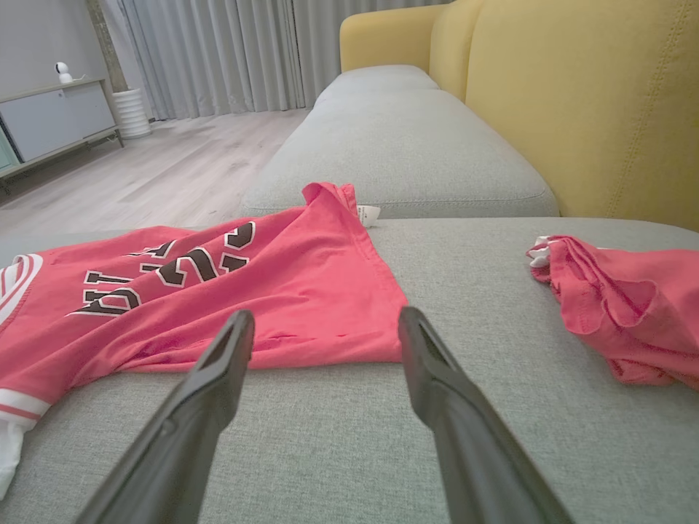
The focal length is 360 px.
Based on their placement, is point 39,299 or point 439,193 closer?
point 39,299

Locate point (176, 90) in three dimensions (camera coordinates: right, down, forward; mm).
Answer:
(-1737, -1725, 3581)

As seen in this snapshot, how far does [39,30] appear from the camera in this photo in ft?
7.678

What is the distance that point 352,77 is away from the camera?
6.623 ft

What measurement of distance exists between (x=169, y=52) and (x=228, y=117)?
826mm

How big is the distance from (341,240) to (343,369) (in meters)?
0.153

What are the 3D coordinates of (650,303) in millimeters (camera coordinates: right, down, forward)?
(159, 22, 196)

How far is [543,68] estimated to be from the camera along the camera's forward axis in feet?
2.453

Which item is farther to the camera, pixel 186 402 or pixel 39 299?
pixel 39 299

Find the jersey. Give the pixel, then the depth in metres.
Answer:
(263, 283), 0.296 metres

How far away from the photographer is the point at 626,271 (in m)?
0.240

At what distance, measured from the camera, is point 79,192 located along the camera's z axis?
6.136ft

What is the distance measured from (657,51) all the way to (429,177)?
12.19 inches

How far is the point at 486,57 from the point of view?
1.180 meters

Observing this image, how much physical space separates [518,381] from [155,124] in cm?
419.6

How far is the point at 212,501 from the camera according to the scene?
16.5cm

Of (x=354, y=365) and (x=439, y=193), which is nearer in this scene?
(x=354, y=365)

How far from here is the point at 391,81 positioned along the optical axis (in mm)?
1721
